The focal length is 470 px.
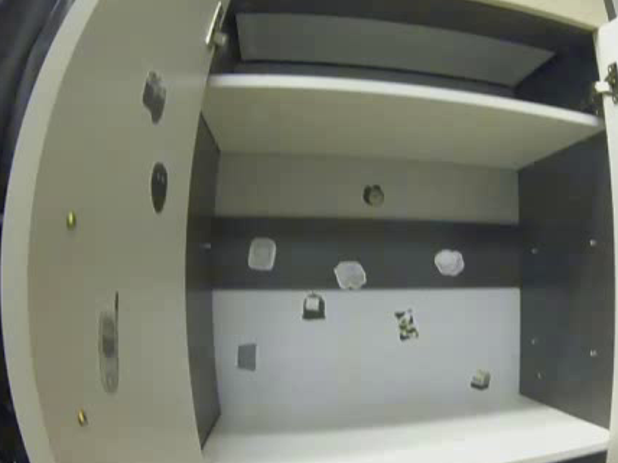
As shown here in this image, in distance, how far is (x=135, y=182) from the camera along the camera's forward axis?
271 millimetres

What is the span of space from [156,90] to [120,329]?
17.1 cm

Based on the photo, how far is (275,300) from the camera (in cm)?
66.6

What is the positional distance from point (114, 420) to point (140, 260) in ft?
0.377

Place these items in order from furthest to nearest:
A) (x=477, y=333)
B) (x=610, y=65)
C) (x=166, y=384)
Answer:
(x=477, y=333) > (x=610, y=65) > (x=166, y=384)

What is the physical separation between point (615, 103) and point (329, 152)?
0.408 meters

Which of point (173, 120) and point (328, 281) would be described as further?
point (328, 281)

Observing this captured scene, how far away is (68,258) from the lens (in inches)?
7.27

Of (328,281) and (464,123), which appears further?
(328,281)

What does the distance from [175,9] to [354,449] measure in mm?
520

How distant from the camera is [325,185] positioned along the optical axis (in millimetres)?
701

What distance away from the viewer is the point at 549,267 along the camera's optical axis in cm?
59.2

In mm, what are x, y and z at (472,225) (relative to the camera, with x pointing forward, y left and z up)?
(696, -257, 13)

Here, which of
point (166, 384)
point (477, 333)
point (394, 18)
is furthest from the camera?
point (477, 333)

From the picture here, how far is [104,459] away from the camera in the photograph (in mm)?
186

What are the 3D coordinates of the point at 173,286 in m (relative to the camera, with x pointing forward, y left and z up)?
(0.366, 0.112, -0.047)

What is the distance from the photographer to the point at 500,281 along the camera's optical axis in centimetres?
68.1

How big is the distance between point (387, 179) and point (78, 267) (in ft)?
1.870

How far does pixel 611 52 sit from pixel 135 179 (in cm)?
53.5

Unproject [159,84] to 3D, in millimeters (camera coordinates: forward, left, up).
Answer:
(293, 108, 113)

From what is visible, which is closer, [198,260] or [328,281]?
[198,260]

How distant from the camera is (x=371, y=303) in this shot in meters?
0.669

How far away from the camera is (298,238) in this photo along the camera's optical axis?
68.3 centimetres
